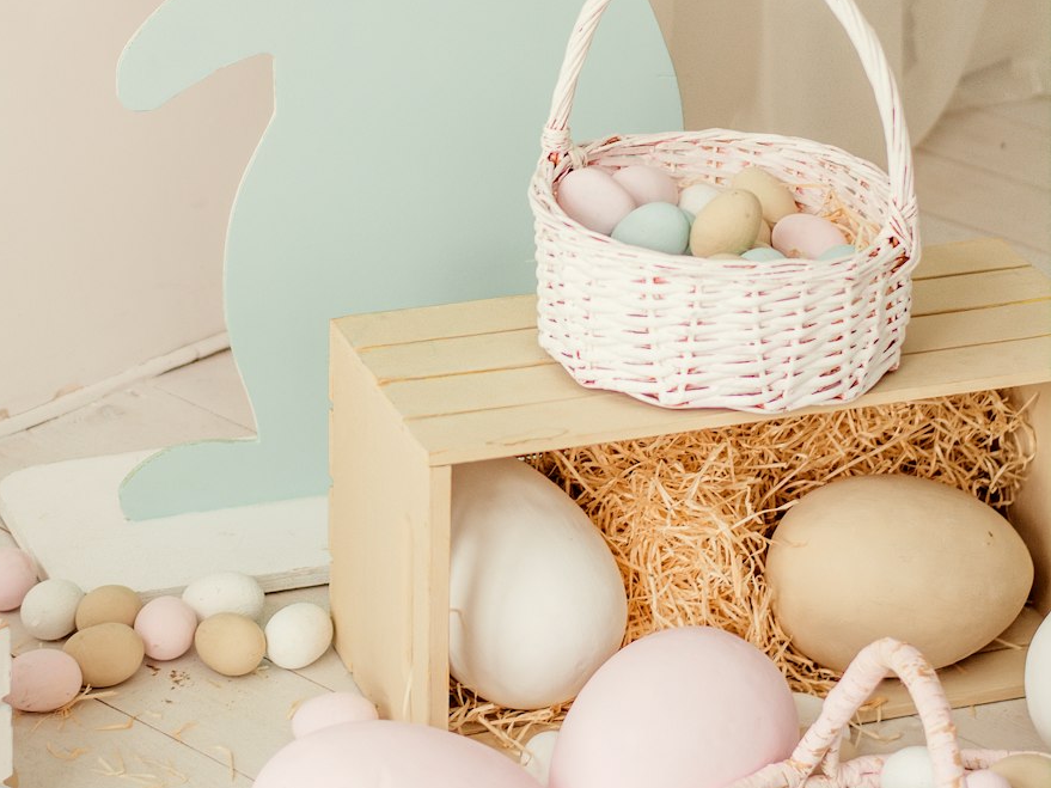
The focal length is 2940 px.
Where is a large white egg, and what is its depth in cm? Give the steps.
Position in the image: (527, 588)
Edge pixels: (502, 459), (549, 703)
Size in pixels = √((549 - 502)² + (703 - 459)²) = 248 px
Physical size ≈ 18.9 cm
Depth = focal length · physical size / size in pixels = 2940 · 18.9 / 248 = 224.1 cm
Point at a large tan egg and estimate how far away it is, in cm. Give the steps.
Position in the image: (896, 568)
Edge pixels: (767, 568), (1032, 572)
Size in pixels = √((1032 - 767)² + (572 - 568)²) = 265 px
Physical size ≈ 20.6 cm
Depth = focal length · physical size / size in pixels = 2940 · 20.6 / 265 = 228.5 cm
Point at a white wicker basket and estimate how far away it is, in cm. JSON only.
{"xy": [731, 298], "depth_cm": 213.8}
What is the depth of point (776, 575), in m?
2.310
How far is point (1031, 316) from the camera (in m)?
2.360
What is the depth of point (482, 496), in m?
2.271
